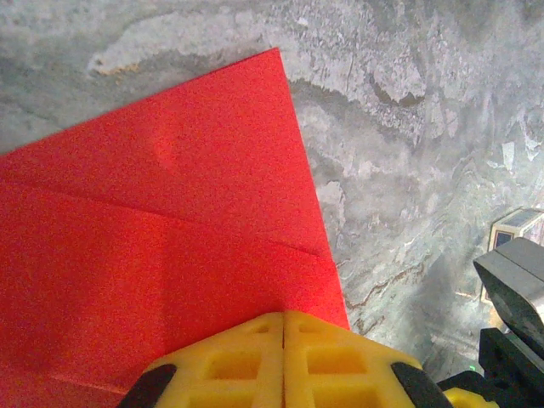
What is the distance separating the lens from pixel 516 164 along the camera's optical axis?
0.250m

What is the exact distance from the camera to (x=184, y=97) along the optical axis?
0.064m

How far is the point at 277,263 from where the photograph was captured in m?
0.085

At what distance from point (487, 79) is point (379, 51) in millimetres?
109

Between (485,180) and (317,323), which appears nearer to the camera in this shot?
(317,323)

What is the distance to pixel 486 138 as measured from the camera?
19.3 cm

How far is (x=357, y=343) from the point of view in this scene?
0.070 meters

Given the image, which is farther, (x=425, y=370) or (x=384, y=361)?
(x=425, y=370)

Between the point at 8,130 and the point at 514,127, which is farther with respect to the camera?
the point at 514,127

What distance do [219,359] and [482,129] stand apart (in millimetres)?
187

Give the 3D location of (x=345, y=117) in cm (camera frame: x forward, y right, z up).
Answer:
(10.0, 2.1, 2.6)

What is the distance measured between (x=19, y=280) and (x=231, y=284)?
4.0 cm

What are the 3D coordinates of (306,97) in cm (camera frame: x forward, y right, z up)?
(8.8, 0.8, 2.8)

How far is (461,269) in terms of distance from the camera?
20.1cm

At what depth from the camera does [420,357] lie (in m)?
0.179

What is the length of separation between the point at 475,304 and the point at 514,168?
10.6 cm

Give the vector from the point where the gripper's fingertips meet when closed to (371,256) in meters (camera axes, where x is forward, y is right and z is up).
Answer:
(0.032, 0.034, 0.016)

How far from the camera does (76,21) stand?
0.167ft

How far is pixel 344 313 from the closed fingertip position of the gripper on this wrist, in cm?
2.4

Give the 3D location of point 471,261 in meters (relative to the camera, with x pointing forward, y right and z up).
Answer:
(0.213, 0.126, -0.037)

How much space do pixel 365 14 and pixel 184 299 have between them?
0.094 m

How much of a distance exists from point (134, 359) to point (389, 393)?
0.048 meters

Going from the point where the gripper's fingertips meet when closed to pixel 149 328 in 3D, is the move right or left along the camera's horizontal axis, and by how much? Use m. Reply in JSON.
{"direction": "left", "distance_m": 0.027}

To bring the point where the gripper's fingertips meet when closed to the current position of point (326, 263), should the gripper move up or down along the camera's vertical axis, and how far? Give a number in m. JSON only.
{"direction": "up", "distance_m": 0.018}

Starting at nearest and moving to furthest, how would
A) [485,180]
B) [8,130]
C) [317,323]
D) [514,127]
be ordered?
[8,130], [317,323], [485,180], [514,127]

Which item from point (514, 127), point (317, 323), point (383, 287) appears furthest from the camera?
point (514, 127)

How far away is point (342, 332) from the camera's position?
0.075 m
